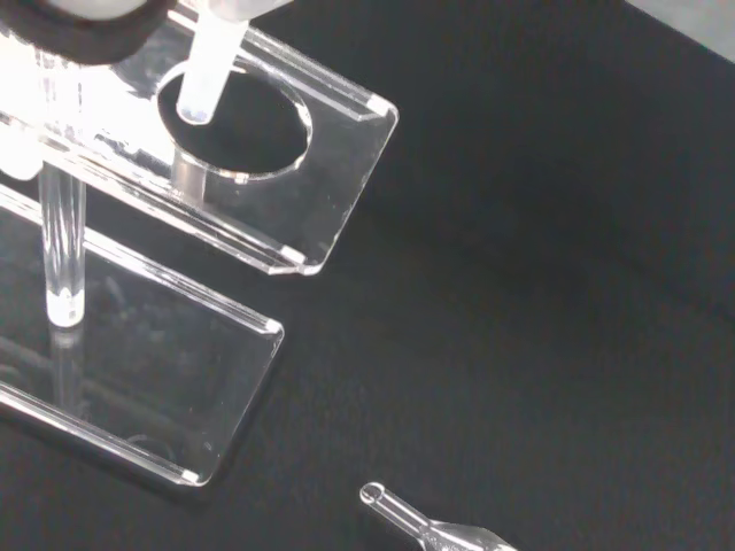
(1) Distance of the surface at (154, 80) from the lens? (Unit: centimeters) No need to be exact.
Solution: About 21 cm.
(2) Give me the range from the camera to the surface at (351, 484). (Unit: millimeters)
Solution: About 354 mm.
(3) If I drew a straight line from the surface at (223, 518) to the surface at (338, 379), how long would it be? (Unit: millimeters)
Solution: About 93 mm.
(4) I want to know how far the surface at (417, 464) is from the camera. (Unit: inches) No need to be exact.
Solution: About 15 in.
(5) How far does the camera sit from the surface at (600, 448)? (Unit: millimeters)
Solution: About 415 mm.
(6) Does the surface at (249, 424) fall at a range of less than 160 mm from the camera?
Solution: No.
